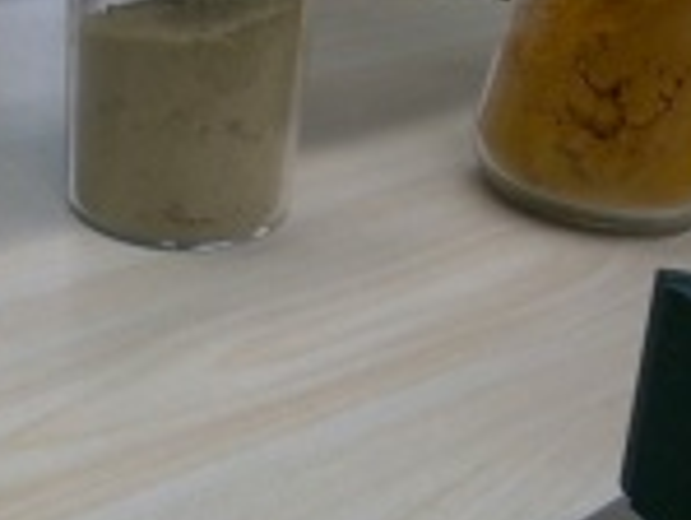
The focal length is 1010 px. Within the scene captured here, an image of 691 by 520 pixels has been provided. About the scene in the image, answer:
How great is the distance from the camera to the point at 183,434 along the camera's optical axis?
18.4 cm

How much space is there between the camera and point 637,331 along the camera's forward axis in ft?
0.801

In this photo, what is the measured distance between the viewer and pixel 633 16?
26.6 cm

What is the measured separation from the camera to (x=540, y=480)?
0.190 meters

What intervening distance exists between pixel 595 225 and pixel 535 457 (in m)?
0.104

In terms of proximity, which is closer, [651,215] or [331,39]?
[651,215]

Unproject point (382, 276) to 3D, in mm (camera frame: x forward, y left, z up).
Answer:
(250, -8, -4)

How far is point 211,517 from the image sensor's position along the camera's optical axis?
0.544ft

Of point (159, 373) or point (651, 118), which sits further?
point (651, 118)

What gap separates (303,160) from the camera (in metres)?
0.306

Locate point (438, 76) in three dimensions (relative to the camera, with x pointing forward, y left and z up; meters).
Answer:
(0.389, -0.032, 0.068)

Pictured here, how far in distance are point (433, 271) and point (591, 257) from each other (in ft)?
0.144

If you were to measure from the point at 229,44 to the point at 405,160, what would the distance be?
0.097 metres

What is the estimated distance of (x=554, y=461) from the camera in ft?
0.646

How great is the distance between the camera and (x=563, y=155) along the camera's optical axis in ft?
0.916

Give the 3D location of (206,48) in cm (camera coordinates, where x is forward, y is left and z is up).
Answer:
(22.8, 3.2, 4.8)

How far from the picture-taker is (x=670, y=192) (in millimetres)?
282

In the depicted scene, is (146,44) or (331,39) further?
(331,39)

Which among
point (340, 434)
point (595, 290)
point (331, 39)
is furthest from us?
point (331, 39)

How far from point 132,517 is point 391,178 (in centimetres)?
16.2

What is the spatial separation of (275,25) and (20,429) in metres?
0.113

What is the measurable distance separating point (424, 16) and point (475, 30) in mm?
24

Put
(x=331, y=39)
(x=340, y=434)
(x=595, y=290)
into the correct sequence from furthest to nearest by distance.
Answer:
(x=331, y=39) → (x=595, y=290) → (x=340, y=434)
